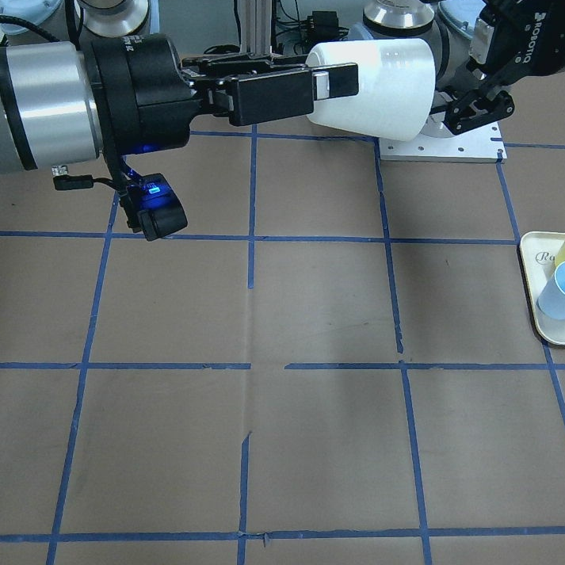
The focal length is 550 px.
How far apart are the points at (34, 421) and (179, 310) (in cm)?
26.4
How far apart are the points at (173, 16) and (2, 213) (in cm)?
165.8
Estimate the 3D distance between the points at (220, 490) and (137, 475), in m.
0.12
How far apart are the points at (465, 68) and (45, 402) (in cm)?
71.1
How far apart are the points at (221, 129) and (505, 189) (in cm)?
56.3
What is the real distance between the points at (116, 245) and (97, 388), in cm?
25.4
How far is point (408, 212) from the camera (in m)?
1.02
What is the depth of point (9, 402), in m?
0.81
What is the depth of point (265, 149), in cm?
107.9
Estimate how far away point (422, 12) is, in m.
0.40
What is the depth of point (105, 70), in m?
0.34
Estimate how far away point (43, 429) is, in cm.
79.5
